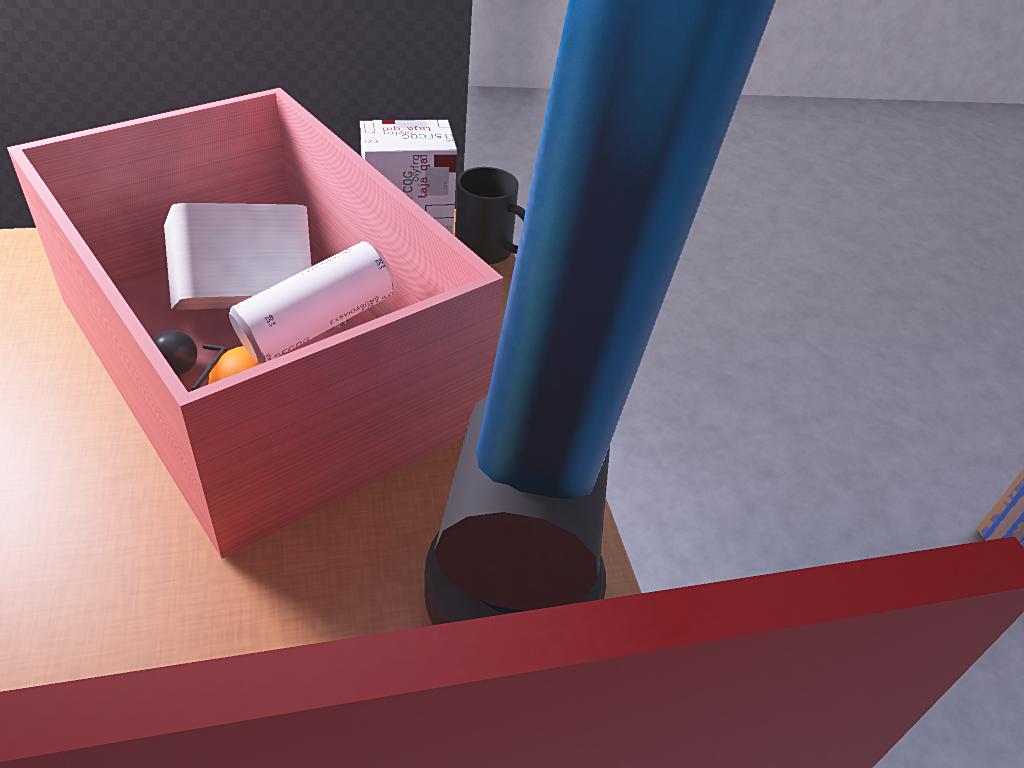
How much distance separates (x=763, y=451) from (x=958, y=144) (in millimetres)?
2094

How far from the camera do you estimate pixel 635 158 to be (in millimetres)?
341

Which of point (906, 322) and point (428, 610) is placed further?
point (906, 322)

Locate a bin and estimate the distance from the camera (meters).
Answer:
(232, 251), 0.724 meters

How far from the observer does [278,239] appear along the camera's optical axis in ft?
2.433

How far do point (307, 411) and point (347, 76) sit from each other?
721 millimetres

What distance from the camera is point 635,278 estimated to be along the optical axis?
386 mm

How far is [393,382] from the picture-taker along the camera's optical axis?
647mm

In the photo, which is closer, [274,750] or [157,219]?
[274,750]

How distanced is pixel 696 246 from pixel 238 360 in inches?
84.07

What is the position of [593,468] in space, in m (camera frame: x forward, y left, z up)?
(0.498, -0.049, -0.051)

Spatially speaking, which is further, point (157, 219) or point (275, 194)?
point (275, 194)

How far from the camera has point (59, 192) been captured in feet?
2.532

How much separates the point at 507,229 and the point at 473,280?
27.5 cm

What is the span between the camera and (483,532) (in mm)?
503

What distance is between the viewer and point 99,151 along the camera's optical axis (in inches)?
30.40

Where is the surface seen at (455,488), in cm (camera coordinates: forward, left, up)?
(53.1, 3.6, -6.7)

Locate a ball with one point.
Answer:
[177,350]

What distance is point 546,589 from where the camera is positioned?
0.535 meters
